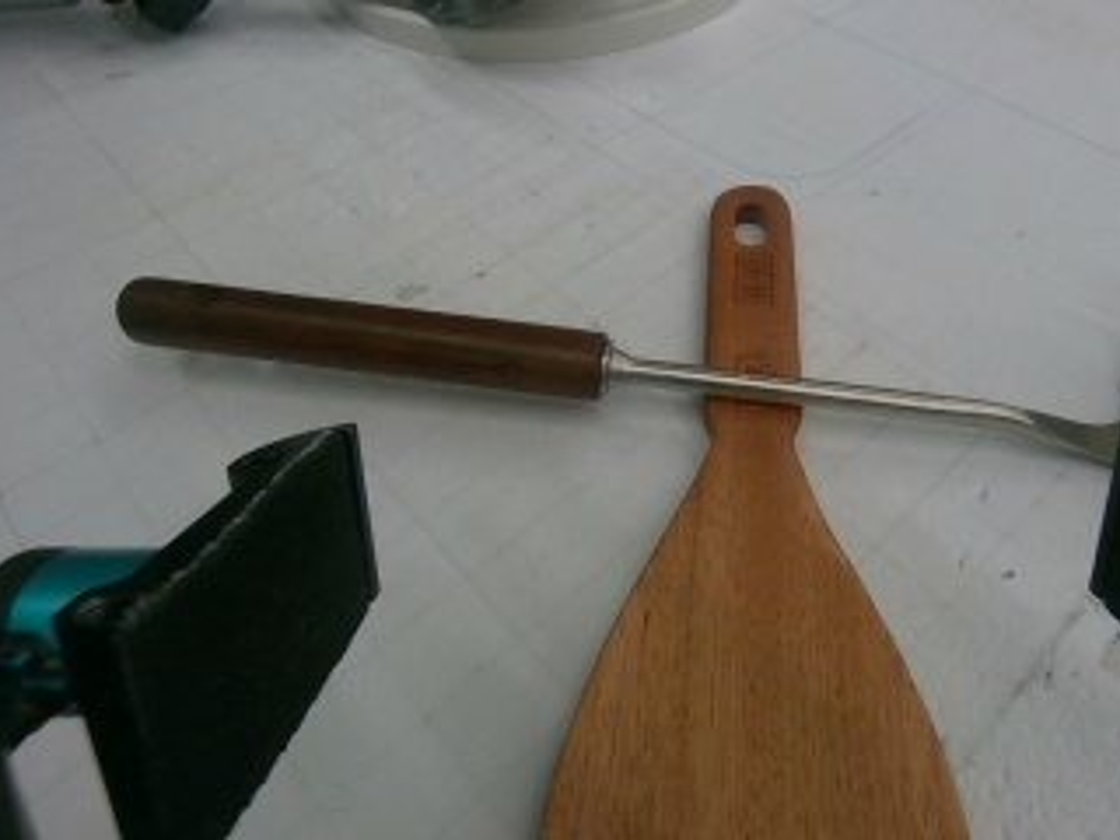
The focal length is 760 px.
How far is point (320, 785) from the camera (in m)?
0.144
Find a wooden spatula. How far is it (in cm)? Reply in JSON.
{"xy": [750, 733], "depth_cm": 14.2}
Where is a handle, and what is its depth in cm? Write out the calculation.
Pixel: (190, 316)
Edge pixels: (117, 306), (603, 367)
Apparent size = √((603 − 117)² + (367 − 306)²) = 490 px
True size ≈ 12.6 cm
Distance from the camera = focal length × true size ÷ apparent size = 760 × 12.6 ÷ 490 = 19.5 cm
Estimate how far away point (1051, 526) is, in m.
0.174
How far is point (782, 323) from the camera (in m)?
0.202
